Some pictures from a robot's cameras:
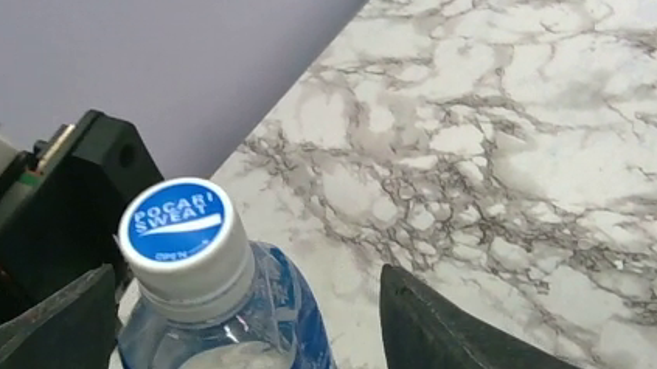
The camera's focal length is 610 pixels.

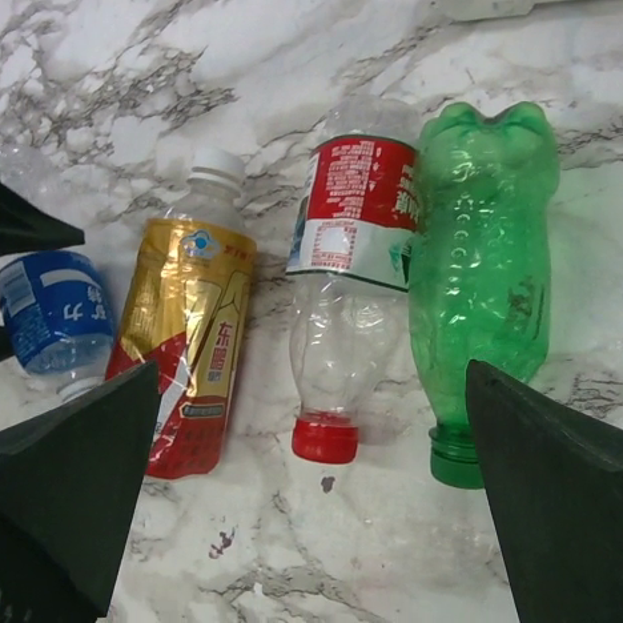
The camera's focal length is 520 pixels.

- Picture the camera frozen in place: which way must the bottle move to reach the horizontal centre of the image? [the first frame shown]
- right
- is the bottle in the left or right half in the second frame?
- right
